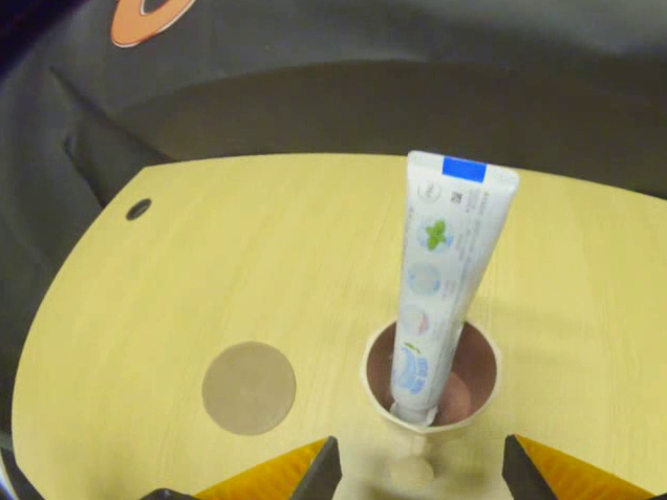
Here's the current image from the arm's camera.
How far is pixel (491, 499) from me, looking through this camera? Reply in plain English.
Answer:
It's roughly 6.1 inches from the lens.
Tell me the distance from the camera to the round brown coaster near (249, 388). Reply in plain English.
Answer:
Around 10.3 inches.
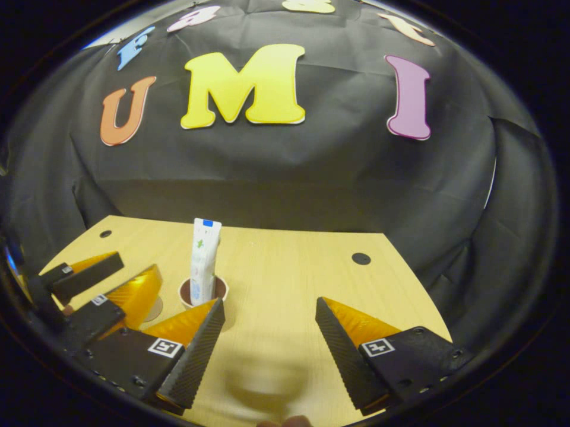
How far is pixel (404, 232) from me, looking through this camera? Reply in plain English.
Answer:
It's roughly 21.9 inches from the lens.
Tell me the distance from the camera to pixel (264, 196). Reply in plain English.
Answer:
Around 20.1 inches.
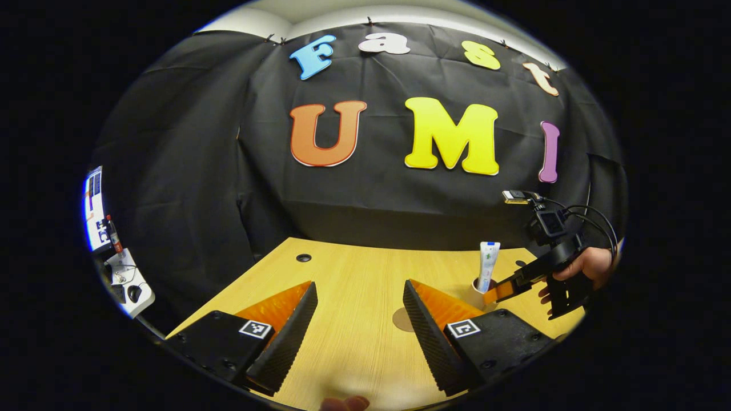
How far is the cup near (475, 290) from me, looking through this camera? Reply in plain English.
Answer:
It's roughly 11.6 inches from the lens.
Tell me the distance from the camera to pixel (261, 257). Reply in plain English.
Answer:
Around 27.4 inches.
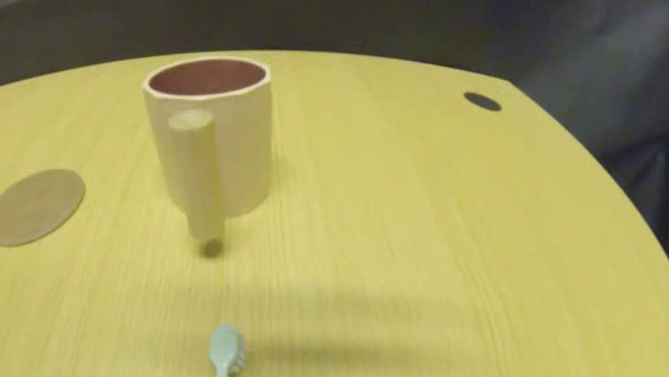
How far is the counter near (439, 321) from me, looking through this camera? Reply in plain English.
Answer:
It's roughly 8.2 inches from the lens.
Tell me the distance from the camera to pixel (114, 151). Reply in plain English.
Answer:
Around 12.1 inches.
